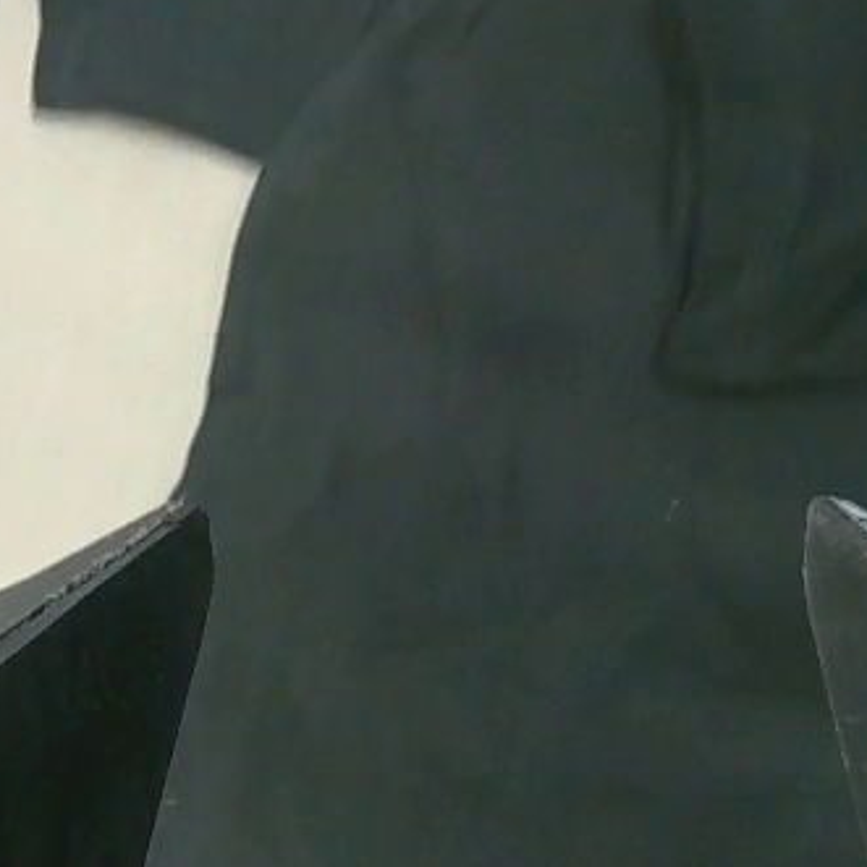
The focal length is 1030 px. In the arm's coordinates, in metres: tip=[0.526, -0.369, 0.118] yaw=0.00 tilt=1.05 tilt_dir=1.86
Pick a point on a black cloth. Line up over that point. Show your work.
Black cloth: at (758, 140)
Where the gripper would land: (681, 521)
Offset right in the image: about 0.021 m
Offset up in the image: about 0.080 m
Image right, in the arm's axes = (cos(yaw), sin(yaw)) = (cos(0.00), sin(0.00)) = (1.000, 0.000)
Image up, in the arm's axes = (-sin(yaw), cos(yaw)) = (0.000, 1.000)
Move = offset right * image right + offset up * image up = 0.021 * (1.000, 0.000) + 0.080 * (0.000, 1.000) = (0.021, 0.080) m
New position = tip + move = (0.526, -0.369) + (0.021, 0.080) = (0.547, -0.289) m
Distance to move = sqrt(0.021^2 + 0.080^2) = 0.083 m
Lined up before moving (within 0.02 m)? 0.083 >= 0.02, so no
